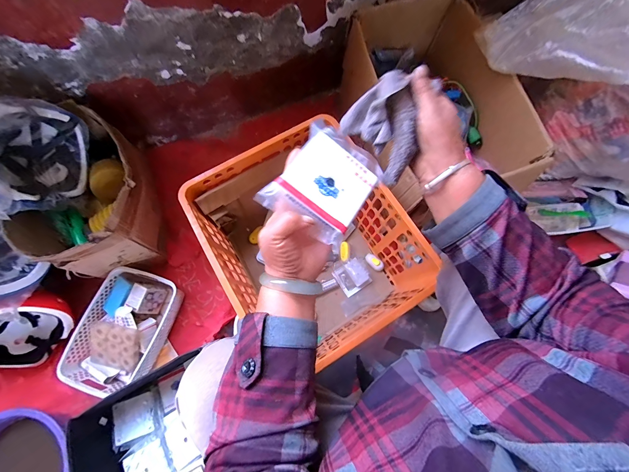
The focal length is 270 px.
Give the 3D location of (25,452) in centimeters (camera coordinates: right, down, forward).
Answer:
(-76.3, 57.1, 71.6)

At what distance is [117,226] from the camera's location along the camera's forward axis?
0.592 metres

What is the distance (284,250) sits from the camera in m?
0.287

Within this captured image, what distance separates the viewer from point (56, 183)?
646mm

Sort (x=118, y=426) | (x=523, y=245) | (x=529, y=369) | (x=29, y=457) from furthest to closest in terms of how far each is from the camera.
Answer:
1. (x=29, y=457)
2. (x=118, y=426)
3. (x=523, y=245)
4. (x=529, y=369)

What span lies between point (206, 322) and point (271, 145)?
0.525 meters

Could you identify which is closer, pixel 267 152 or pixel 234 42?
pixel 267 152

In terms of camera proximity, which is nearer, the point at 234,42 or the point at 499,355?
the point at 499,355

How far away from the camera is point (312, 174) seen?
0.303 metres

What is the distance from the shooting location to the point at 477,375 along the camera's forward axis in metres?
0.256

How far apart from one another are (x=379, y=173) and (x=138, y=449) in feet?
2.732

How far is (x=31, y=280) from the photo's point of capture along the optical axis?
0.634m

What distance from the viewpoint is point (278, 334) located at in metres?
0.279

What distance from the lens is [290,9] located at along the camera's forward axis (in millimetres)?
699

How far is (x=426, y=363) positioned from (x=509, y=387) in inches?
3.79

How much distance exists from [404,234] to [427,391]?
14.78 inches

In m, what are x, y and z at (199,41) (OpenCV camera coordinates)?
(-0.285, -0.482, 0.673)

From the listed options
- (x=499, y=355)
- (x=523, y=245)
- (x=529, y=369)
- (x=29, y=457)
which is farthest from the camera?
(x=29, y=457)

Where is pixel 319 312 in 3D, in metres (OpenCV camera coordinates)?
(0.015, 0.219, 0.780)

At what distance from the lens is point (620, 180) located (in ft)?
2.380

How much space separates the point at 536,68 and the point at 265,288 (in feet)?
2.458

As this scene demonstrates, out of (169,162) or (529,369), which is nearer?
(529,369)

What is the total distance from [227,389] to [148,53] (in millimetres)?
767
